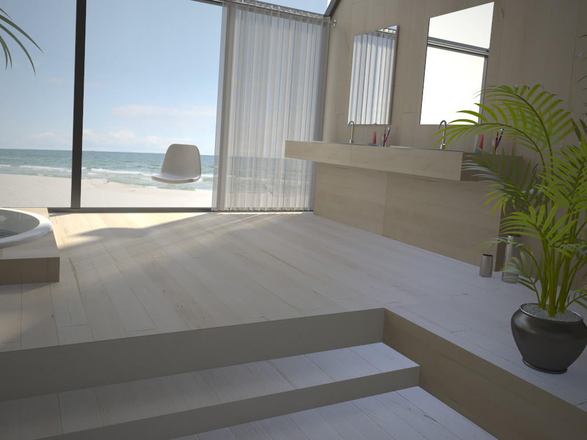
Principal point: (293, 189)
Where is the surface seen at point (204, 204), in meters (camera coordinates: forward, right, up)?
(15.29, -2.67, -0.44)

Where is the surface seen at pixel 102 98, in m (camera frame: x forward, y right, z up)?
(14.07, -5.30, 2.53)

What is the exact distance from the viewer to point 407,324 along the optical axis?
7.56ft

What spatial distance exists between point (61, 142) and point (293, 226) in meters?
11.2

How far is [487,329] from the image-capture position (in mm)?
2247

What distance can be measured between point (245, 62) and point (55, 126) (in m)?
10.5

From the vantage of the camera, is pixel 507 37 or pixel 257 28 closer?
pixel 507 37

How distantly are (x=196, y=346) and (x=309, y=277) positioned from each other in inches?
40.5

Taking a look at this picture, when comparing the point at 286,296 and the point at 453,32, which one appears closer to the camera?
the point at 286,296

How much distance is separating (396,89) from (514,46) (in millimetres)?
1229

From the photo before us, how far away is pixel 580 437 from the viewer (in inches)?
62.5

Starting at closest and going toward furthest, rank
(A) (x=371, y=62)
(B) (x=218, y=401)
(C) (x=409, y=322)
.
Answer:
(B) (x=218, y=401)
(C) (x=409, y=322)
(A) (x=371, y=62)

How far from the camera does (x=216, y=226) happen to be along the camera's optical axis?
4365 millimetres

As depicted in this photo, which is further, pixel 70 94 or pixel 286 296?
pixel 70 94

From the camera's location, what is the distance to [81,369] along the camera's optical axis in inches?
71.8

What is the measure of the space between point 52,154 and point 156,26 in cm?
456

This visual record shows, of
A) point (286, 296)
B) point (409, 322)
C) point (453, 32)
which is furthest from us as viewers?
point (453, 32)

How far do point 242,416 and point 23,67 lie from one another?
13751 mm

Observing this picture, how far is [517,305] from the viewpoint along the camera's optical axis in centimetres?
265

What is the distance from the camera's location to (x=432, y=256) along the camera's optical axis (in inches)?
147

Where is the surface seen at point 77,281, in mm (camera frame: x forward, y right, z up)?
(2532, -1080, -459)

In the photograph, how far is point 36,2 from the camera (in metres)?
13.1

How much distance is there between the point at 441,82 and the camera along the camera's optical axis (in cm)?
402
